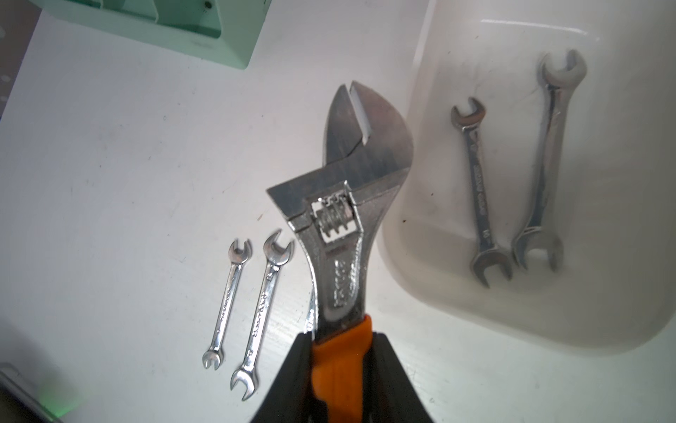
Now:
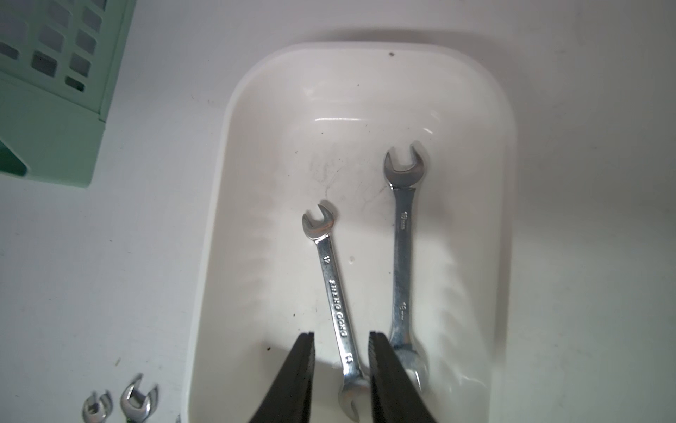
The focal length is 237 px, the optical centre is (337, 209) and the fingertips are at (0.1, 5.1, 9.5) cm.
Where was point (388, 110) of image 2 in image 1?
[556, 16]
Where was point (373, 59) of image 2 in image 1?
out of view
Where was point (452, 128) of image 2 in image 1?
[620, 37]
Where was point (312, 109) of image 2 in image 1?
[475, 12]
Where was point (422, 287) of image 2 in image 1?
[565, 180]
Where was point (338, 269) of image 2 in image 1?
[482, 158]
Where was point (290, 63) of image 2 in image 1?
out of view
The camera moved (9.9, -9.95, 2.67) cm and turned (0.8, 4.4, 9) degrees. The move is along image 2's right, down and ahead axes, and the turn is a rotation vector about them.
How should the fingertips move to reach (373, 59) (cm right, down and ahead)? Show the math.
In image 1: out of view, so can't triangulate
Depth ≈ 14.9 cm
Right of the camera ≈ 2.3 cm
Down from the camera ≈ -8.8 cm
From the fingertips = (right, down, depth) - fingertips = (2.3, -8.8, 14.9) - (0.1, 5.1, 9.5) = (2.2, -13.9, 5.4) cm
Between the fingers? no
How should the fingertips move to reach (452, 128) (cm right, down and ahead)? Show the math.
In image 1: (620, 37)
Lens distortion: small
With the camera's turn undone = (620, 37) rotated by (-0.8, -4.4, -9) degrees = (551, 18)
Disparity in y = 18 - 128 = -110 px
Pixels from centre = 18 - 209 = -191 px
Depth = (focal length × move down - pixels from centre × move ahead) / disparity = (237 × (-9.95) - (-191) × 2.67) / (-110) = (-2358.15 - (-509.97)) / (-110) = -1848.18 / (-110) = 16.8 cm
Right of the camera ≈ 8.2 cm
Down from the camera ≈ -5.3 cm
From the fingertips = (right, down, depth) - fingertips = (8.2, -5.3, 16.8) - (0.1, 5.1, 9.5) = (8.1, -10.4, 7.3) cm
Between the fingers? no
